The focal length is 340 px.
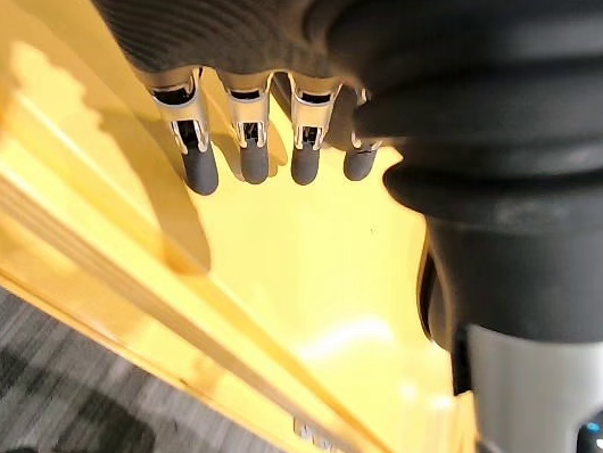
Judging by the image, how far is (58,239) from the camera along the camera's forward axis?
0.348ft

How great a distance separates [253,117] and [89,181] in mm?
60

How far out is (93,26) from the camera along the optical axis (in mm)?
115

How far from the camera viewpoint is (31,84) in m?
0.10

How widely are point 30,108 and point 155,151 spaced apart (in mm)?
41

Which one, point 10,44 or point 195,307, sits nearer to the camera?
point 10,44

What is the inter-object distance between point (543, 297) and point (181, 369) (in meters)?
0.76

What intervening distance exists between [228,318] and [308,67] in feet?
0.35

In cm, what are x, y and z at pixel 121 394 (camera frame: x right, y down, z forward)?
(-42.0, 39.0, 77.0)

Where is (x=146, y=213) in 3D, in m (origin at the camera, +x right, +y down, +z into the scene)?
(-0.058, -0.005, 0.126)

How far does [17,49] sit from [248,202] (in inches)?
3.88

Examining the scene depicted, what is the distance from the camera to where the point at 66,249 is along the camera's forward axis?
110mm

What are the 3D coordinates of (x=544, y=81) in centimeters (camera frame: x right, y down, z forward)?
(3.0, -1.8, 4.3)

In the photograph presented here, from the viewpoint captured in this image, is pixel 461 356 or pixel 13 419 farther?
pixel 13 419

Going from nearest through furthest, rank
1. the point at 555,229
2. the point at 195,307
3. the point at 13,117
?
the point at 555,229
the point at 13,117
the point at 195,307

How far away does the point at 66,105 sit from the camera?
0.348 feet

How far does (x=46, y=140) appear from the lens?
0.10 metres

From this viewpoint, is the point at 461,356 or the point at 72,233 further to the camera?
the point at 72,233

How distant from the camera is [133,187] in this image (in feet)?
0.40

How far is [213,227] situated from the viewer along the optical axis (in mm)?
150

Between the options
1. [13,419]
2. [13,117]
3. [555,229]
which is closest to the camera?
[555,229]

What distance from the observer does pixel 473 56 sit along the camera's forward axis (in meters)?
0.05

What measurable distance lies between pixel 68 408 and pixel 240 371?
75.3 centimetres
